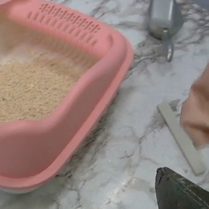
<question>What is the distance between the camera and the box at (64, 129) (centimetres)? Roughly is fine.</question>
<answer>I'd estimate 38 cm.</answer>
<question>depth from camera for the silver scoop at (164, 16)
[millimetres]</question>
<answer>Depth: 730 mm.</answer>
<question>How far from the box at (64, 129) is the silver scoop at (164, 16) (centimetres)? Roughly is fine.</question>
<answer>~46 cm</answer>
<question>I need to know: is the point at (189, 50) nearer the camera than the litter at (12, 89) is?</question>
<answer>No</answer>
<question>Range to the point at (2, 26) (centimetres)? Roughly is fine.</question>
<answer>Around 58 cm.</answer>
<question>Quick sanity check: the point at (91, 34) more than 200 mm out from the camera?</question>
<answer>Yes</answer>
